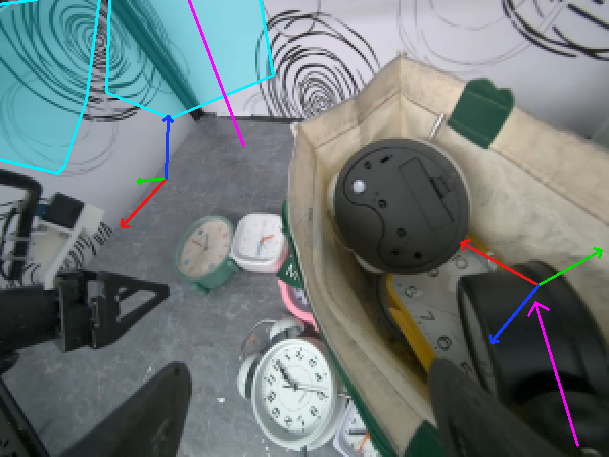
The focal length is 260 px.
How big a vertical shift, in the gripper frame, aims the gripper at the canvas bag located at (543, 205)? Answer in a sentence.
In the eye-in-hand camera, the up/down gap between the gripper's aim and the canvas bag located at (543, 205) is 2.1 centimeters up.
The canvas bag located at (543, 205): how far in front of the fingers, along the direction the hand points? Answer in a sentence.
The gripper's remaining advance to be level with the canvas bag located at (543, 205) is 10.5 centimeters.
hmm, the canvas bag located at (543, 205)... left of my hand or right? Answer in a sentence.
Relative to the gripper, the canvas bag located at (543, 205) is on the right.
